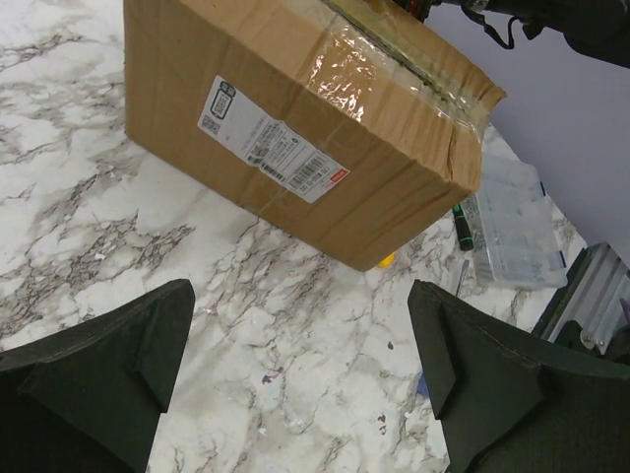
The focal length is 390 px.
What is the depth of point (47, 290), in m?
0.331
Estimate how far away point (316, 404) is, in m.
0.392
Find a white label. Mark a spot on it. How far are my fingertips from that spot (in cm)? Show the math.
Where the fingertips would meet: at (300, 290), depth ≈ 14.9 cm
White label: at (261, 140), depth ≈ 31.6 cm
Forward = object depth - fingertip depth = 31.6 - 14.9 = 16.7 cm
Right of the fingertips ≈ -4.0 cm
Down from the fingertips ≈ -10.1 cm
Straight-line distance = √(forward² + right² + down²) = √(16.7² + (-4.0)² + (-10.1)²) = 19.9 cm
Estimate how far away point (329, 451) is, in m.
0.381
